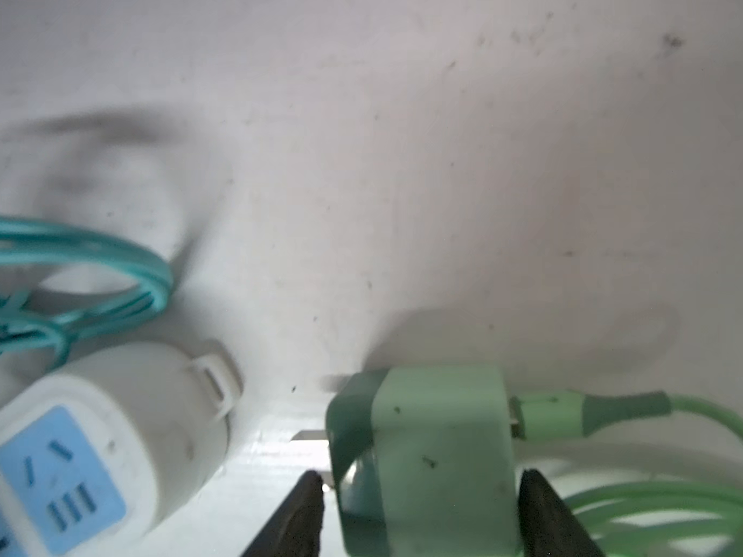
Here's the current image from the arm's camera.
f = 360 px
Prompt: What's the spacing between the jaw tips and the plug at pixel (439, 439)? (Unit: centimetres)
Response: 1.9

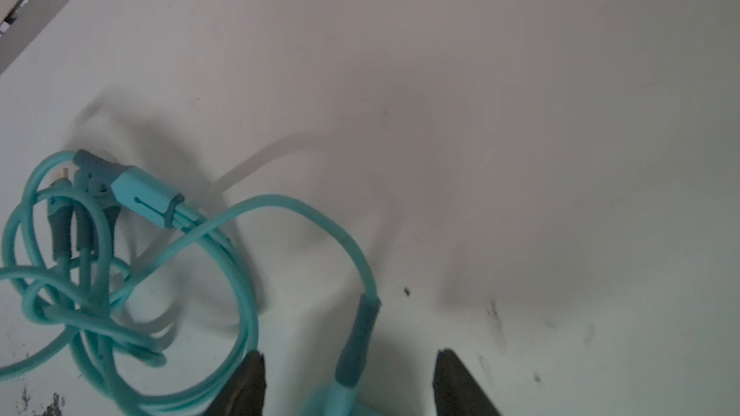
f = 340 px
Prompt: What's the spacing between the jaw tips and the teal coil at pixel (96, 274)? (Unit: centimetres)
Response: 9.1

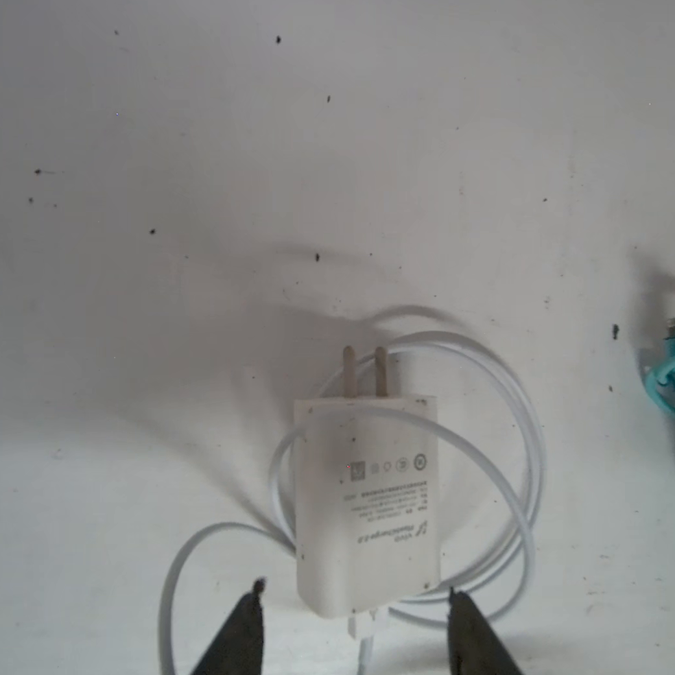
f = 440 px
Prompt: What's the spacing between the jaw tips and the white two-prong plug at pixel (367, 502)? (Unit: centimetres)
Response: 3.9

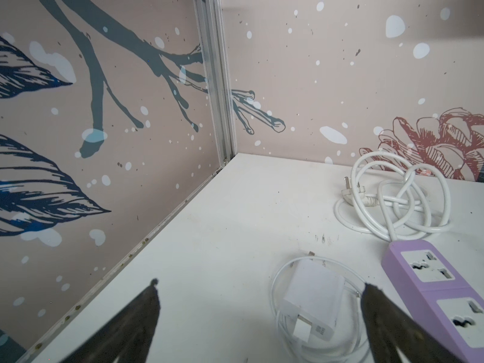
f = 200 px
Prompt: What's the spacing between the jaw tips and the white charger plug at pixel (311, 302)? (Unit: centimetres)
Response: 11.9

